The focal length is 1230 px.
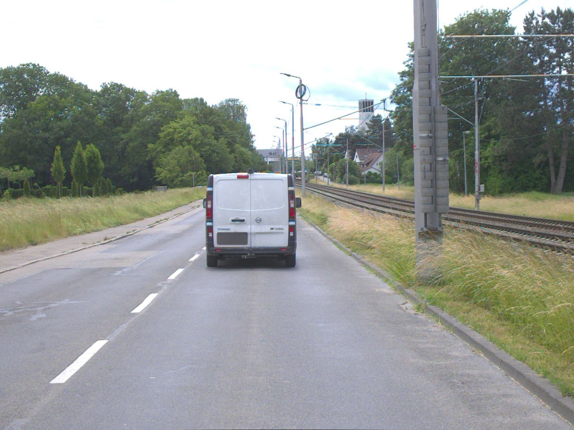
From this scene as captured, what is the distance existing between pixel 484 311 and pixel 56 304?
6702 mm

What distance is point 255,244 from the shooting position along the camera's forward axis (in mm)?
23812

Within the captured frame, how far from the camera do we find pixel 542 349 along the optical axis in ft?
37.8

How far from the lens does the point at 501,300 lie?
13.5 meters

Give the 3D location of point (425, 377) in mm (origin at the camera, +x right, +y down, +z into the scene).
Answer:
(1196, 1400, 10623)

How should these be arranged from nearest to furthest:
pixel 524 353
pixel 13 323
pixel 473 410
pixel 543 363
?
1. pixel 473 410
2. pixel 543 363
3. pixel 524 353
4. pixel 13 323

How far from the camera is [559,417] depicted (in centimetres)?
854

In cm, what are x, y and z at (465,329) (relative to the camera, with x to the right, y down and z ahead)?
(197, 125, 1351)

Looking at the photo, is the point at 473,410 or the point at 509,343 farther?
the point at 509,343

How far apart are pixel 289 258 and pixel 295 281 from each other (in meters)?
1.47

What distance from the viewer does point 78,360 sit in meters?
11.7

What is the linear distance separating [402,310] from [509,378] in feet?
20.6

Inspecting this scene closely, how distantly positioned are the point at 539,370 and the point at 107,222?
44.0m

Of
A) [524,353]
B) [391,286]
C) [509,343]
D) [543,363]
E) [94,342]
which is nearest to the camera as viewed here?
[543,363]

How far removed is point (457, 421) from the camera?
8532 mm

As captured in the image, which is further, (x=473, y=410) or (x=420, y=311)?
(x=420, y=311)

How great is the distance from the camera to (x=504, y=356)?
1119 centimetres

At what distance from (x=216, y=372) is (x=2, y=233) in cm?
2344

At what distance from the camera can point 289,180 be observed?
24.1m

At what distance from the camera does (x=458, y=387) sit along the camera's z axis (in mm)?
10010

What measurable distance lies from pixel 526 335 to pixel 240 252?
12044 mm

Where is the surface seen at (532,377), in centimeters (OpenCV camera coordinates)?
(198, 130, 992)
